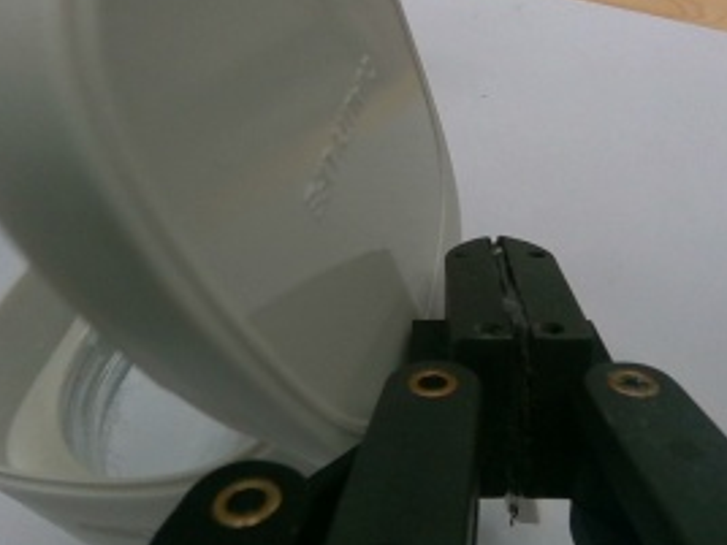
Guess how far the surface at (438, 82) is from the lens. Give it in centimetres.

34.7 cm

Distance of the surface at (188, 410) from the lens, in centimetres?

23.2 cm

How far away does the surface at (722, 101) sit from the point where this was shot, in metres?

0.285 m

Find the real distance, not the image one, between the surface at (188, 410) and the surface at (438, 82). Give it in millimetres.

229 mm

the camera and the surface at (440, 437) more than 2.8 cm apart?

yes

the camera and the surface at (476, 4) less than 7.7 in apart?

no

